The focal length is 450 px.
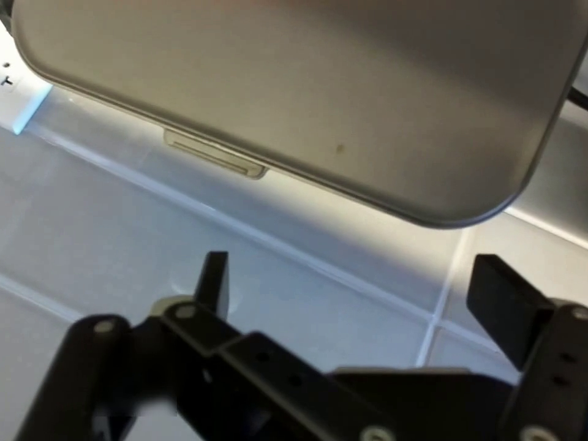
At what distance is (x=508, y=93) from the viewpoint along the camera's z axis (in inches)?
6.76

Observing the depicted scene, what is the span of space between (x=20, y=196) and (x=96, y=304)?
0.305ft

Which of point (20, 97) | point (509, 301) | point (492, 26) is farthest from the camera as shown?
point (20, 97)

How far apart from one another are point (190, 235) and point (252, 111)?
14.9 centimetres

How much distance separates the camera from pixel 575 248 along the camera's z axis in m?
0.355

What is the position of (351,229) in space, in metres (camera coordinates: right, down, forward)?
(0.042, 0.007, 0.331)

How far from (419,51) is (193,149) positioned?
9.8 cm

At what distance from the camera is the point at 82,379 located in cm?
8.7

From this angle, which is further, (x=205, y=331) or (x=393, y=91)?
(x=393, y=91)

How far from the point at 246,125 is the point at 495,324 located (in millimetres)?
116

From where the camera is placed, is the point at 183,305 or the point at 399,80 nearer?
the point at 183,305

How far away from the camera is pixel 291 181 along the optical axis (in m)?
0.332

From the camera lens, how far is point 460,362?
31.9 cm

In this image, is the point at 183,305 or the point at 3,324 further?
the point at 3,324

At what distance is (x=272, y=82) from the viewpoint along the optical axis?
18.2 centimetres

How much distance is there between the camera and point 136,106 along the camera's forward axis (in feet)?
0.619

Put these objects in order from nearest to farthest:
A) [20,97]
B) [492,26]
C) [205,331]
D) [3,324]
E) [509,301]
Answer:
1. [205,331]
2. [509,301]
3. [492,26]
4. [3,324]
5. [20,97]

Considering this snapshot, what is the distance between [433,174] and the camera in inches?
6.90

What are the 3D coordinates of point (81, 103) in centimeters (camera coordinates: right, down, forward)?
(-15.7, -8.6, 32.1)

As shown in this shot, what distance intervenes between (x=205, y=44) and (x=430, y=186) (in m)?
0.108

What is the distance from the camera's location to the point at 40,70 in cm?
19.6

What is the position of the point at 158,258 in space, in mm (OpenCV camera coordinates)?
(-93, 26, 302)

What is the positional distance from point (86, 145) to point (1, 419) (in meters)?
0.186
